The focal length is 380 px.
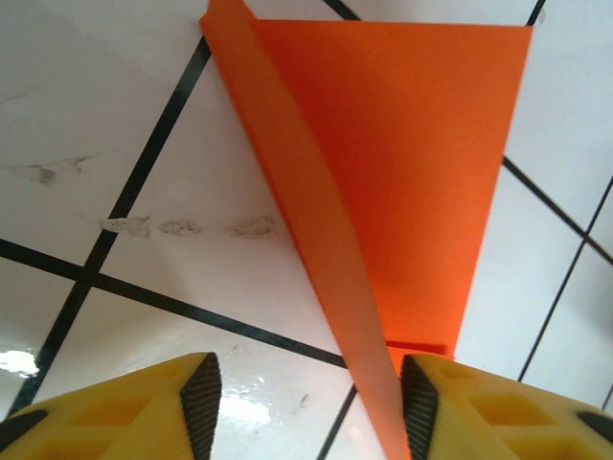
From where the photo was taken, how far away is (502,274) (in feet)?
0.554

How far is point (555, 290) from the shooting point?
0.190m

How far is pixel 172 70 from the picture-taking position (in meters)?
0.096

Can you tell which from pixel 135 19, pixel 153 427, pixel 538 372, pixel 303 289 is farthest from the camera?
pixel 538 372

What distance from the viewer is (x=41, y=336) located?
3.70 inches

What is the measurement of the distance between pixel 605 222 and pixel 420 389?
0.605 feet

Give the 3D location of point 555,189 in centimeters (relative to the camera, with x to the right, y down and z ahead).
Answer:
(11.6, -2.0, 17.4)

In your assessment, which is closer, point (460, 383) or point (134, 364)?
point (460, 383)

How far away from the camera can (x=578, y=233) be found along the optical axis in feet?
0.622

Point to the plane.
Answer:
(412, 163)

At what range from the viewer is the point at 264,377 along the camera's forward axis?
12.4 centimetres

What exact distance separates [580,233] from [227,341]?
7.23 inches

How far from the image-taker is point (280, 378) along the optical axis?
0.127 meters

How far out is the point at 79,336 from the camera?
9.8cm

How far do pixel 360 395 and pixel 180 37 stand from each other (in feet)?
0.436

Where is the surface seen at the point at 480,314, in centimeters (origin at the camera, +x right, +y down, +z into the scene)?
(7.8, 3.7, 16.7)

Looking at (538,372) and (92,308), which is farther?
(538,372)

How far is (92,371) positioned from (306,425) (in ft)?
0.244
